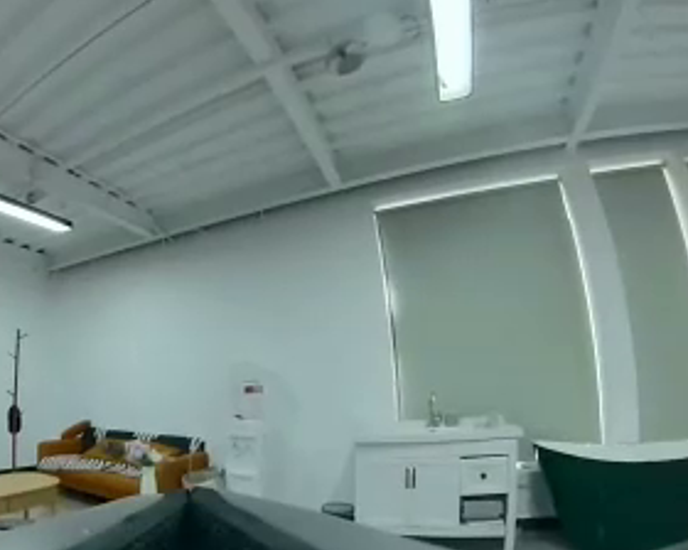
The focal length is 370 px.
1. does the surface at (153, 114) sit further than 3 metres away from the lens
No.
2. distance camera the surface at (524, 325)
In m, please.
2.98
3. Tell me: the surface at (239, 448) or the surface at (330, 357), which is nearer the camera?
surface at (239, 448)
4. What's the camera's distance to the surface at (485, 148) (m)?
3.02
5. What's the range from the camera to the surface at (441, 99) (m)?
2.16
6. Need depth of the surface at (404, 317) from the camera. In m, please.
3.13
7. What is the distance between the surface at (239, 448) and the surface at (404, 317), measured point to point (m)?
1.68
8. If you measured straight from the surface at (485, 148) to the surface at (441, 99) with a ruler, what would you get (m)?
1.02
